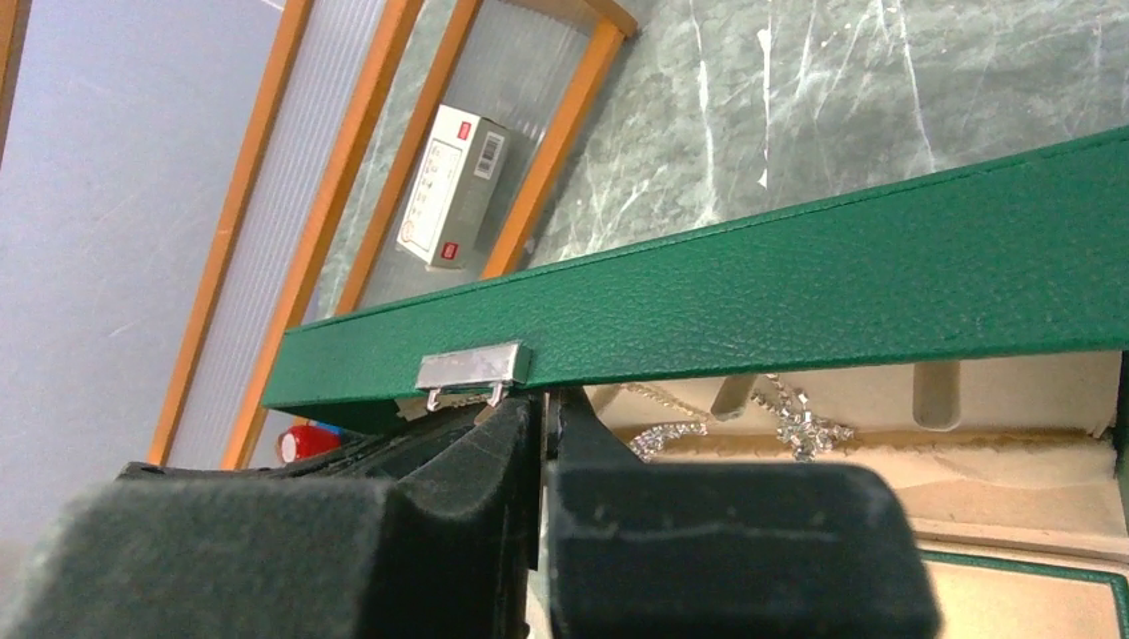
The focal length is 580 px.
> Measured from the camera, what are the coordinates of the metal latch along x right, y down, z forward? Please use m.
(-0.020, 0.012, 0.137)
